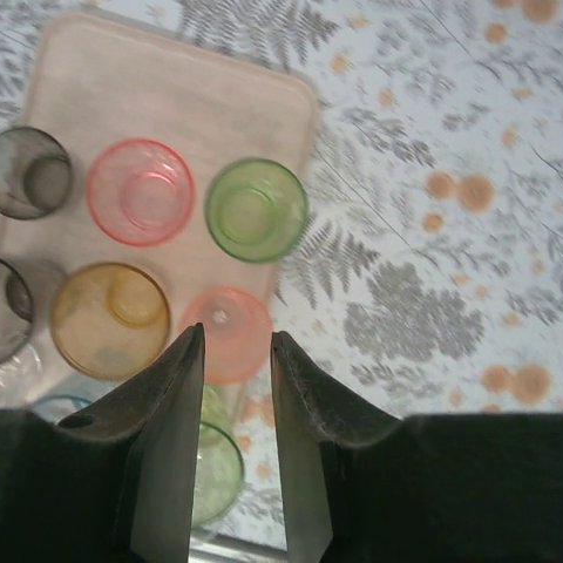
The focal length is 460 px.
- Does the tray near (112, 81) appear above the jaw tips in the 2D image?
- yes
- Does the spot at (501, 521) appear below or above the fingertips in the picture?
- below
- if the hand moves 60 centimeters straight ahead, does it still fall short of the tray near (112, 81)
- no
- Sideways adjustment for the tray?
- left by 12.4 centimeters
